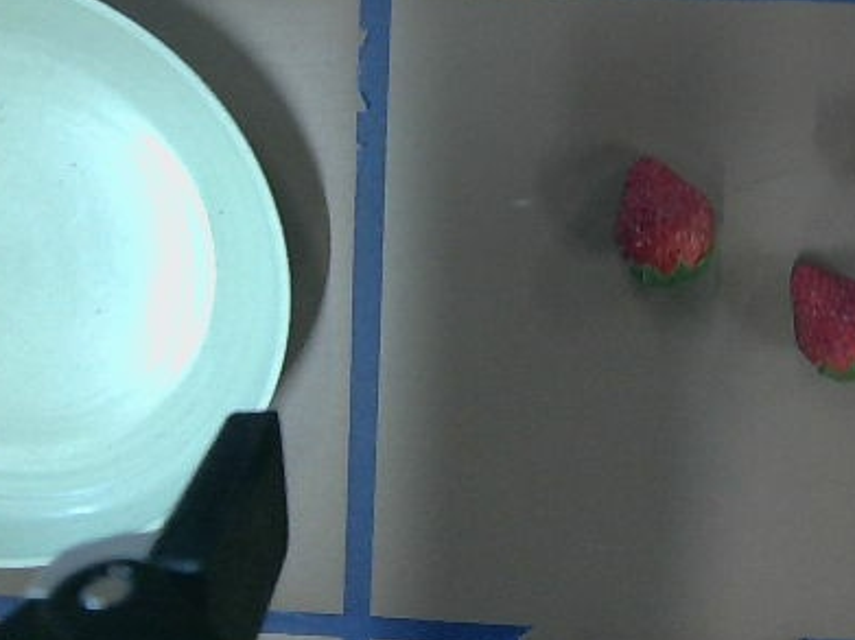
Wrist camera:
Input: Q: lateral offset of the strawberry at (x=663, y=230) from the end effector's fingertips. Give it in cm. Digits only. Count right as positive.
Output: +3.0
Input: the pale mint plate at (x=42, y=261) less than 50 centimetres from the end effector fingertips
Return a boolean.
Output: true
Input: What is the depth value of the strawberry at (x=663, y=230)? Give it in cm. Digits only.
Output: 30.8
